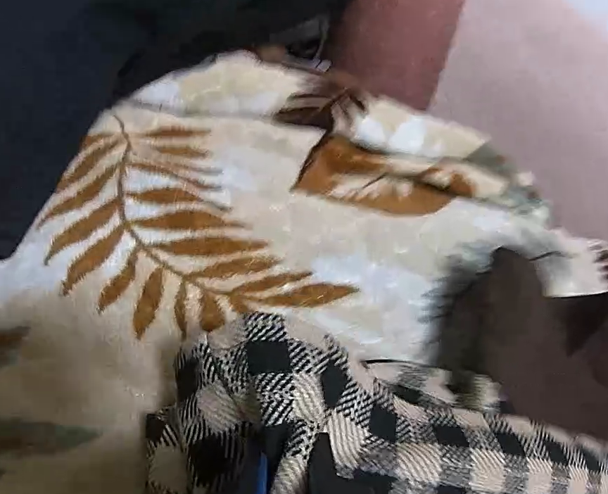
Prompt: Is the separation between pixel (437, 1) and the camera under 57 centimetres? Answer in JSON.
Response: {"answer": true}

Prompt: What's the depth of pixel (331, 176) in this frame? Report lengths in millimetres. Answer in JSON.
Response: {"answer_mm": 274}

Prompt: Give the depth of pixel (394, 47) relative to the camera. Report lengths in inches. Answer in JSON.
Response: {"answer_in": 13.5}

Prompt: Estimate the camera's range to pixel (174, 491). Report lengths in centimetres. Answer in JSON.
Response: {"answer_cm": 11.3}

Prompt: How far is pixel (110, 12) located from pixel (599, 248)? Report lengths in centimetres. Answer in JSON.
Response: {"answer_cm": 46.9}

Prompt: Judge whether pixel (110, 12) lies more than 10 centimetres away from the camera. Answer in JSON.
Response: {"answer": true}

